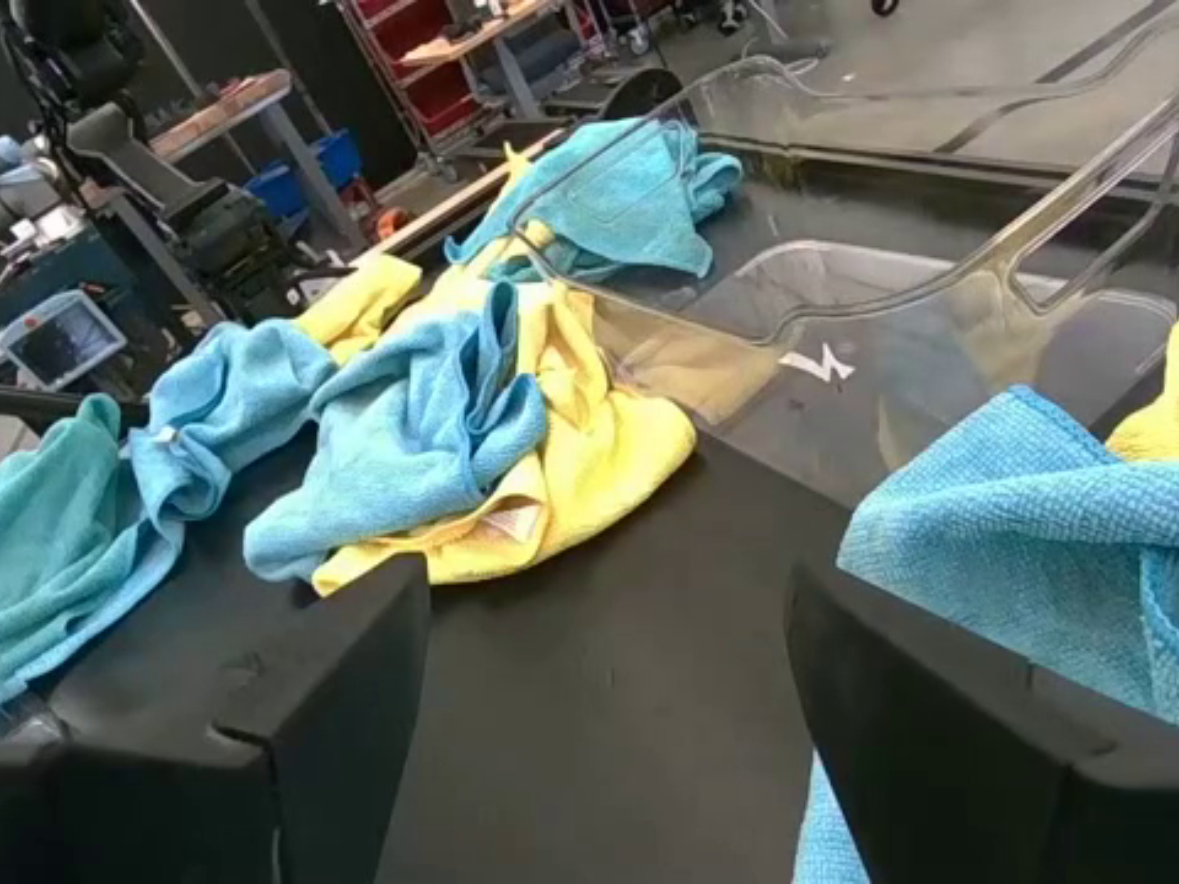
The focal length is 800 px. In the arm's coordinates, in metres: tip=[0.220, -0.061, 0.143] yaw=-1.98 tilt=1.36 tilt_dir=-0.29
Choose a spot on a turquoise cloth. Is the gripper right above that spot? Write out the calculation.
Turquoise cloth: at (1121, 566)
Spot straight below the gripper: below the picture
Error right in the picture ≈ 0.079 m
Error up in the picture ≈ 0.043 m
Picture right, in the arm's axes = (cos(yaw), sin(yaw)) = (cos(-1.98), sin(-1.98)) = (-0.398, -0.917)
Picture up, in the arm's axes = (-sin(yaw), cos(yaw)) = (0.917, -0.398)
Move = error right · picture right + error up · picture up = 0.079 · (-0.398, -0.917) + 0.043 · (0.917, -0.398) = (0.008, -0.090) m
Target = tip + move = (0.220, -0.061) + (0.008, -0.090) = (0.228, -0.151) m
Distance to move = √(0.008² + (-0.090)²) = 0.090 m
Lined up (within 0.02 m)? 0.090 ≥ 0.02, so no
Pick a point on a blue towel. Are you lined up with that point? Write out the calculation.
Blue towel: at (428, 421)
Spot straight below the gripper: below the picture
Error right in the picture ≈ -0.131 m
Error up in the picture ≈ 0.268 m
Picture right, in the arm's axes = (cos(yaw), sin(yaw)) = (cos(-1.98), sin(-1.98)) = (-0.398, -0.917)
Picture up, in the arm's axes = (-sin(yaw), cos(yaw)) = (0.917, -0.398)
Move = error right · picture right + error up · picture up = -0.131 · (-0.398, -0.917) + 0.268 · (0.917, -0.398) = (0.298, 0.013) m
Target = tip + move = (0.220, -0.061) + (0.298, 0.013) = (0.518, -0.048) m
Distance to move = √(0.298² + 0.013²) = 0.298 m
Lined up (within 0.02 m)? 0.298 ≥ 0.02, so no
